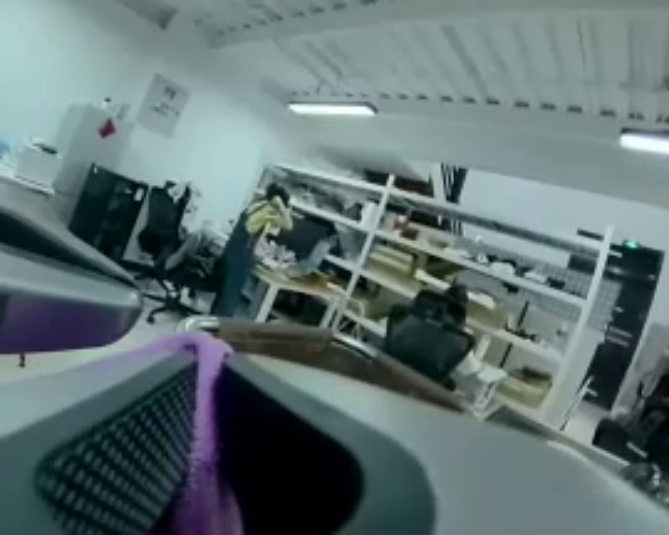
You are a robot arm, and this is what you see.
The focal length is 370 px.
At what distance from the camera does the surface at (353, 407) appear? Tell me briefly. About 3.7 inches from the camera.
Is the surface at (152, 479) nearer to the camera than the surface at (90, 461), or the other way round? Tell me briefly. That's the surface at (90, 461).
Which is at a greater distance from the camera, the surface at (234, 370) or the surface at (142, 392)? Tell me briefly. The surface at (234, 370) sits farther back.
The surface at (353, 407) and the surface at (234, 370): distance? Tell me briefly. I get 1.3 inches.
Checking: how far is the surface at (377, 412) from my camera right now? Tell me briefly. 3.7 inches, roughly.
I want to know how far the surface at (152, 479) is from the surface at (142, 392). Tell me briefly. Estimated: 1.0 inches.
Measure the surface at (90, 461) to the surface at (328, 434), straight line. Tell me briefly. Straight line: 1.9 inches.
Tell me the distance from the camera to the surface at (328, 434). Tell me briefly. It's roughly 3.2 inches from the lens.
